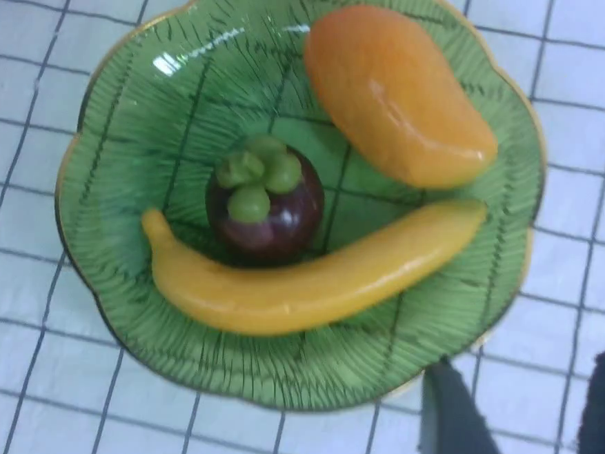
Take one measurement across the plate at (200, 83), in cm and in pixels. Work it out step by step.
Physical size ≈ 24.8 cm
Edges: (56, 205), (538, 205)
Apparent size = 538 - 56 = 482 px
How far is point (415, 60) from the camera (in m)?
0.31
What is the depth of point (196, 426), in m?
0.34
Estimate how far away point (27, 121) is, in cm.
38.3
